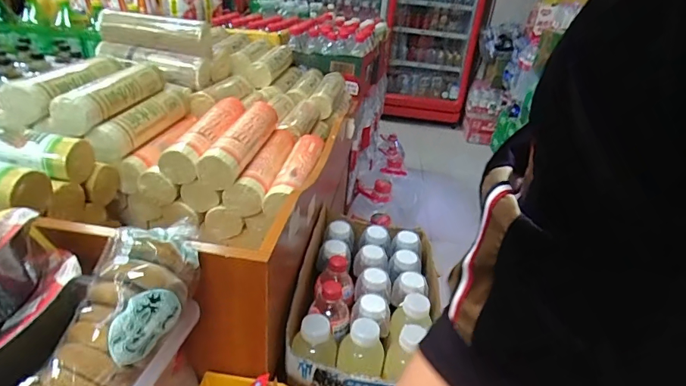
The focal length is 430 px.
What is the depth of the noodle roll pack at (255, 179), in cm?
79.8
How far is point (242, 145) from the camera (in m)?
0.747
